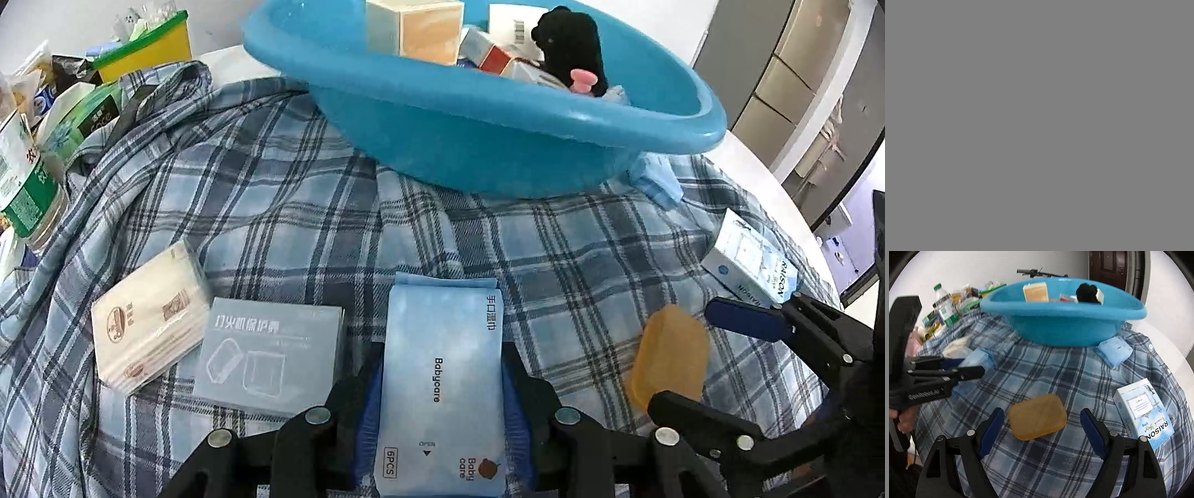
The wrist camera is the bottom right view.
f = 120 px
> Which is farther out, pixel (1077,359) or the orange sponge located at (1037,418)?
Pixel (1077,359).
> Which is farther out, pixel (957,344) or pixel (1080,376)?
Pixel (957,344).
> Which is farther out, pixel (962,327) or pixel (1005,418)?
Pixel (962,327).
> Which is farther out, pixel (1042,286) or pixel (1109,317)?
Pixel (1042,286).
